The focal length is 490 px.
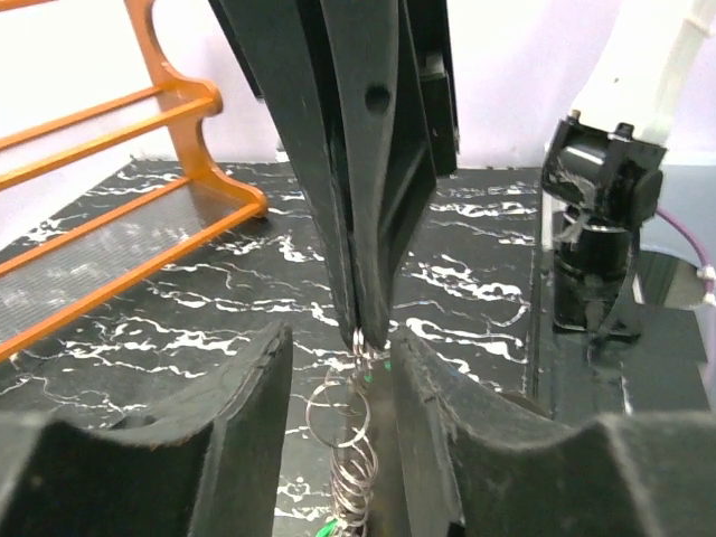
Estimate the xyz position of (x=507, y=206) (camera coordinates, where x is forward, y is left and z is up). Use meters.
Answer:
(0.606, -0.185, 0.077)

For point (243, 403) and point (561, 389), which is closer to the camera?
point (243, 403)

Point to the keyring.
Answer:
(359, 342)

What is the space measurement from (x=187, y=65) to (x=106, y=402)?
1.900 ft

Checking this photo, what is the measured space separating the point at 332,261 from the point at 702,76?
66.8 centimetres

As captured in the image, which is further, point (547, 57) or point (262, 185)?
point (262, 185)

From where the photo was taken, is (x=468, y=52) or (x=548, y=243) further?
(x=468, y=52)

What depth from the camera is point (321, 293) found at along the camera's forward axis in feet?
1.662

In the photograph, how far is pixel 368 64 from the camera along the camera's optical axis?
14.1 cm

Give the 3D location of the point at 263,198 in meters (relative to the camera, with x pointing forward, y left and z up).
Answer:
(0.627, 0.123, 0.091)

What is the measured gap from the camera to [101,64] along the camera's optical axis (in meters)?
0.811

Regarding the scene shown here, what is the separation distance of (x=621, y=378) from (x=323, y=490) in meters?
0.244

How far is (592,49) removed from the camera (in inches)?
24.30

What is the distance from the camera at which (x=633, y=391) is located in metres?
0.367

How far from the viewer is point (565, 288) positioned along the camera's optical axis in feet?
1.516

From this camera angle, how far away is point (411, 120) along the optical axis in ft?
0.577

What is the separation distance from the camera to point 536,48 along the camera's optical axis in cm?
63.3

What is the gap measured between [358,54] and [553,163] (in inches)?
13.16
